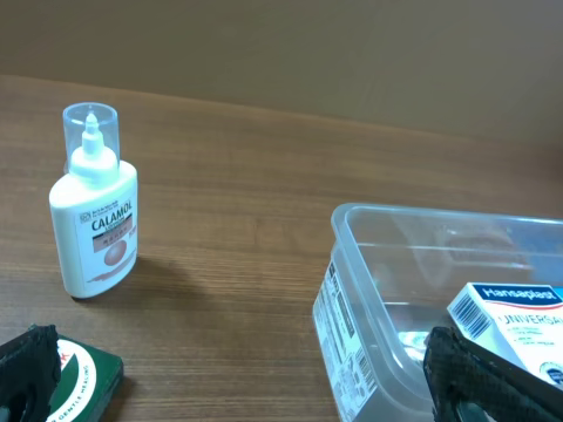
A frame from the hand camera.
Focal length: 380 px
Sideways direction to move the gripper away from the white Calamol bottle at (94, 194)?
Right
In this photo, is the gripper on the right or the left side of the container at (412, 252)?
Left
